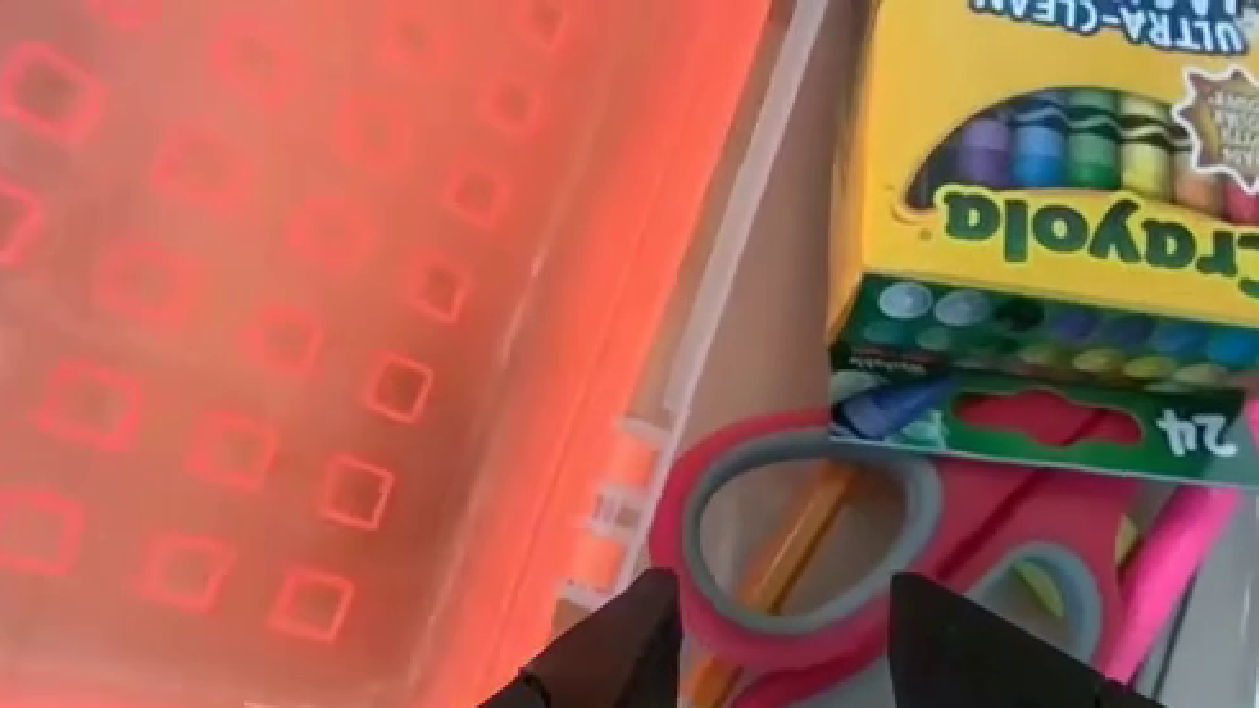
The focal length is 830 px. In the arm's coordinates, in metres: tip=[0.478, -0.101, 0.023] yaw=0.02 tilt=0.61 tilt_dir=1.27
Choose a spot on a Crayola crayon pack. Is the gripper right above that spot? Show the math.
Crayola crayon pack: pixel (1101, 209)
Spot straight below the gripper: (767, 621)
Offset right in the image ≈ 0.042 m
Offset up in the image ≈ 0.056 m
Image right, in the arm's axes = (cos(yaw), sin(yaw)) = (cos(0.02), sin(0.02)) = (1.000, 0.020)
Image up, in the arm's axes = (-sin(yaw), cos(yaw)) = (-0.020, 1.000)
Move = offset right · image right + offset up · image up = 0.042 · (1.000, 0.020) + 0.056 · (-0.020, 1.000) = (0.041, 0.057) m
Goal = tip + move = (0.478, -0.101) + (0.041, 0.057) = (0.519, -0.044) m
Length of the move = √(0.041² + 0.057²) = 0.070 m
Lined up (within 0.02 m)? 0.070 ≥ 0.02, so no
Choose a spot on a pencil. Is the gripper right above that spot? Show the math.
Pencil: pixel (778, 555)
Spot straight below the gripper: (767, 621)
Offset right in the image ≈ 0.004 m
Offset up in the image ≈ 0.011 m
Image right, in the arm's axes = (cos(yaw), sin(yaw)) = (cos(0.02), sin(0.02)) = (1.000, 0.020)
Image up, in the arm's axes = (-sin(yaw), cos(yaw)) = (-0.020, 1.000)
Move = offset right · image right + offset up · image up = 0.004 · (1.000, 0.020) + 0.011 · (-0.020, 1.000) = (0.004, 0.011) m
Goal = tip + move = (0.478, -0.101) + (0.004, 0.011) = (0.482, -0.090) m
Length of the move = √(0.004² + 0.011²) = 0.012 m
Lined up (within 0.02 m)? 0.012 < 0.02, so yes
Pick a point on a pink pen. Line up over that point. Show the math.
Pink pen: pixel (1157, 573)
Spot straight below the gripper: (767, 621)
Offset right in the image ≈ 0.069 m
Offset up in the image ≈ 0.008 m
Image right, in the arm's axes = (cos(yaw), sin(yaw)) = (cos(0.02), sin(0.02)) = (1.000, 0.020)
Image up, in the arm's axes = (-sin(yaw), cos(yaw)) = (-0.020, 1.000)
Move = offset right · image right + offset up · image up = 0.069 · (1.000, 0.020) + 0.008 · (-0.020, 1.000) = (0.069, 0.009) m
Goal = tip + move = (0.478, -0.101) + (0.069, 0.009) = (0.547, -0.092) m
Length of the move = √(0.069² + 0.009²) = 0.070 m
Lined up before the move (within 0.02 m)? 0.070 ≥ 0.02, so no
